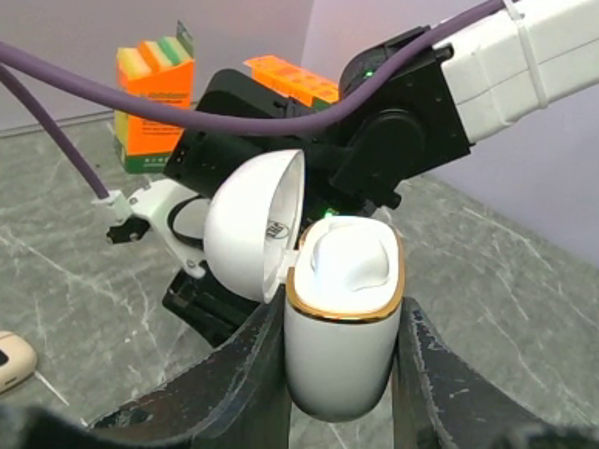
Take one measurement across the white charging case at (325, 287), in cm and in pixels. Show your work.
Actual span ≈ 5.8 cm
Endpoints: (245, 162), (386, 382)
Span in the image = √((386 − 245)² + (382 − 162)²) = 261 px
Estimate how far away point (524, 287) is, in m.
0.711
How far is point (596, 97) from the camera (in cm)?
77.2
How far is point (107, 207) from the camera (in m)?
0.396
